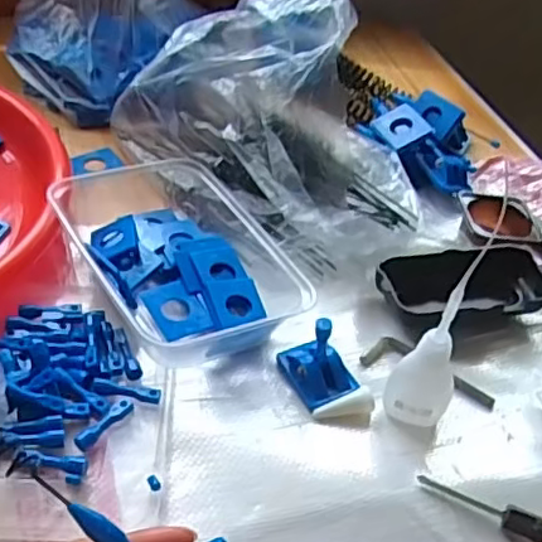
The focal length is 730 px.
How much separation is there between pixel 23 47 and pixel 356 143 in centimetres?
29.4

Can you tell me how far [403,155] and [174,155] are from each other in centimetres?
17.6

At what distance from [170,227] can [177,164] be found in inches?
2.28

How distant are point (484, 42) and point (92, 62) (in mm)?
598

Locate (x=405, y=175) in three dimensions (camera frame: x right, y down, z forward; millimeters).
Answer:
(98, -70, 547)

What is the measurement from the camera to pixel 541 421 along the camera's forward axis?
1.377ft

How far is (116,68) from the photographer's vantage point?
0.597m

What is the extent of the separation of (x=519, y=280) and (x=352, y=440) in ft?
0.583

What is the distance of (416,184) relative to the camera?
0.571m

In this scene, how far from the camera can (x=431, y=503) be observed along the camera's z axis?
0.376m

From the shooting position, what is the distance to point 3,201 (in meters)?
0.525

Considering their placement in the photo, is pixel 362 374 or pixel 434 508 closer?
pixel 434 508

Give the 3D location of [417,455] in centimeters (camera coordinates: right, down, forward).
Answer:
(8.1, 10.2, 40.3)

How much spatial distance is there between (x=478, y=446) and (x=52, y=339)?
0.820 feet

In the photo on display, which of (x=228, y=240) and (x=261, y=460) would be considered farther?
(x=228, y=240)

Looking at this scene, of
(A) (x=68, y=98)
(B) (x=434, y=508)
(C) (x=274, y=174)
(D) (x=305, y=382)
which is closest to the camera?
(B) (x=434, y=508)

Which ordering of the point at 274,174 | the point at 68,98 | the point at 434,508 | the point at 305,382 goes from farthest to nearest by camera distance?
the point at 68,98 > the point at 274,174 > the point at 305,382 > the point at 434,508

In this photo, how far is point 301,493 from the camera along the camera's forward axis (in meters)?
0.370

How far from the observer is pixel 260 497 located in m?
0.365

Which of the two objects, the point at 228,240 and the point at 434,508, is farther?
the point at 228,240

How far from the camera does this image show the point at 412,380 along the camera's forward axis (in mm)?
400

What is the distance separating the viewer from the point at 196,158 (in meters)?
0.524

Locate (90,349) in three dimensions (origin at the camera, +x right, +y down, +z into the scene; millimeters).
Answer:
(-102, 45, 409)
